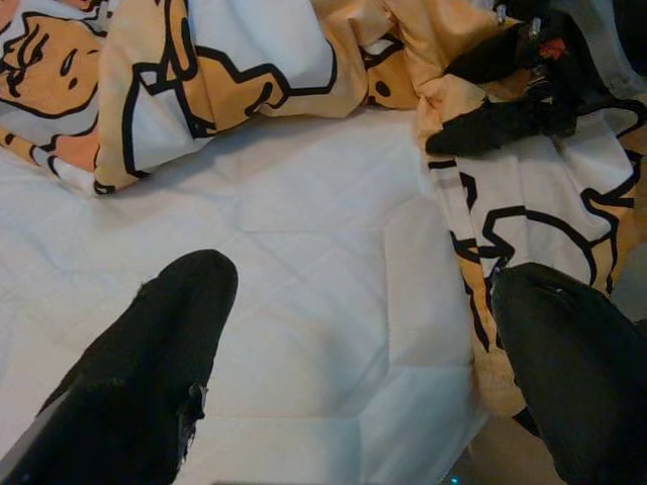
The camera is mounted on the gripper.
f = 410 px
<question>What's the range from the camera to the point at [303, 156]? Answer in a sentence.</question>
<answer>The estimated depth of the point at [303, 156] from the camera is 11.9 inches.</answer>
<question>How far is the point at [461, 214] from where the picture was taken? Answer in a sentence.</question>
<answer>In this image, the depth of the point at [461, 214] is roughly 11.0 inches.</answer>
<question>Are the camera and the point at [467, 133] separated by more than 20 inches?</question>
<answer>nope</answer>
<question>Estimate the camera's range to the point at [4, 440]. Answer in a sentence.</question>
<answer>From the viewpoint of this photo, the point at [4, 440] is 9.1 inches away.</answer>
